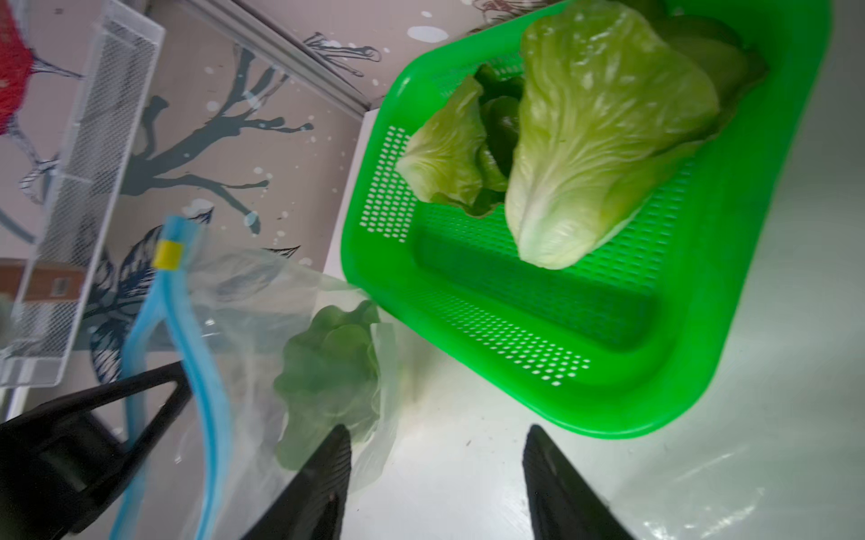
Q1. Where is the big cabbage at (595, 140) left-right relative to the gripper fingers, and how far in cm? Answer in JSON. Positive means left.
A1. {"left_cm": -9.0}

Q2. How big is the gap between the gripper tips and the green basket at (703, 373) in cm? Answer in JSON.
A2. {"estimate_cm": 13.5}

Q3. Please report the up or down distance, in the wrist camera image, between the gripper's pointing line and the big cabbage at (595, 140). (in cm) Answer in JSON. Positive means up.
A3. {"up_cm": 7.1}

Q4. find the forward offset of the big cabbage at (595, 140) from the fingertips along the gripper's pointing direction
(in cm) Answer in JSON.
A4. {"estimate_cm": 12.1}

